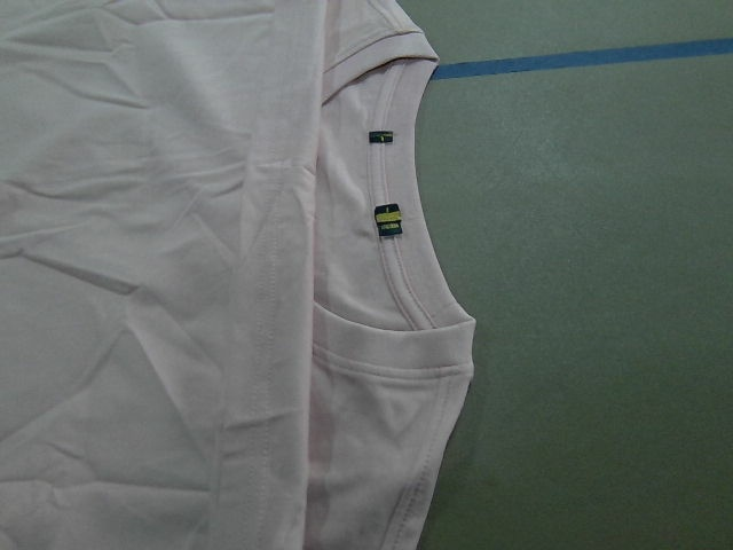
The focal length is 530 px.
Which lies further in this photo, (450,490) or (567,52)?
(567,52)

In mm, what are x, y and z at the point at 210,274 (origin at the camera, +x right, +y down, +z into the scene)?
(-77, 1, 258)

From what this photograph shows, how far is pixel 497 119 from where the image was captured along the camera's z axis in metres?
0.28

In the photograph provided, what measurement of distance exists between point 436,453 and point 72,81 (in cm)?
30.3

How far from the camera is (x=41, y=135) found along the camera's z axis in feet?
1.01

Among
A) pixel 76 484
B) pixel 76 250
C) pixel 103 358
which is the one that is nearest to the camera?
pixel 76 484

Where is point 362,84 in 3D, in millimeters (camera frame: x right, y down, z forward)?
(-3, -105, 295)

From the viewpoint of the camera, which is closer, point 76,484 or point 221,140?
point 76,484

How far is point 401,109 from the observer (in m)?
0.28

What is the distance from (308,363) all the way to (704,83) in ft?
0.80

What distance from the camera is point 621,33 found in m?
0.29

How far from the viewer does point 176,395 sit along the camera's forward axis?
0.23 m

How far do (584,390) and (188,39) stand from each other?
29.8cm

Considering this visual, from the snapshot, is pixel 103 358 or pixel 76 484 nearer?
pixel 76 484

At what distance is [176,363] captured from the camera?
241 mm

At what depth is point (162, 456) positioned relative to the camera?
22.4 centimetres

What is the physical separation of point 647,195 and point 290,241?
16.9cm

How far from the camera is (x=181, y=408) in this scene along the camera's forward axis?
23.2 cm

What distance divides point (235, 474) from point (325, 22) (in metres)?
0.26

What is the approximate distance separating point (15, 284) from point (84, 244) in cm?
3.9

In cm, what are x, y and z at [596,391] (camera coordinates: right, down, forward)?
(9.3, 4.8, 21.5)

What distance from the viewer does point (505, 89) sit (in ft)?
0.93

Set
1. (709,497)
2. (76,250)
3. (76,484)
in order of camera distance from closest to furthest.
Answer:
(709,497) → (76,484) → (76,250)
